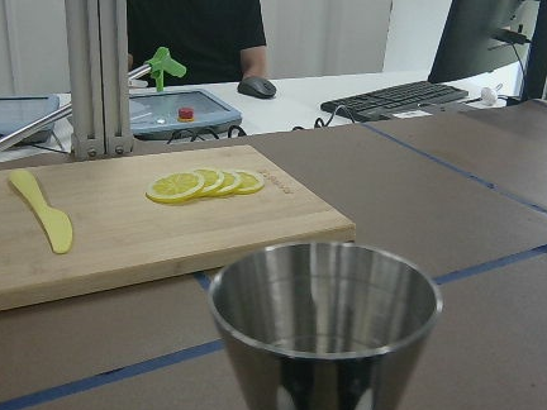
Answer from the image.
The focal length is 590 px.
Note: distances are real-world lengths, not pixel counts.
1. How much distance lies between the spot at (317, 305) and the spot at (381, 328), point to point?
About 1.8 centimeters, straight-line.
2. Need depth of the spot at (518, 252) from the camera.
Looks like 55.8 centimeters.
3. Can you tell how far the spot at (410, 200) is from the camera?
About 65.4 centimeters.
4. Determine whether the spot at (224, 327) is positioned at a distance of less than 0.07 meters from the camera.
No
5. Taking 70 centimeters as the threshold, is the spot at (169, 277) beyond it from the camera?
No
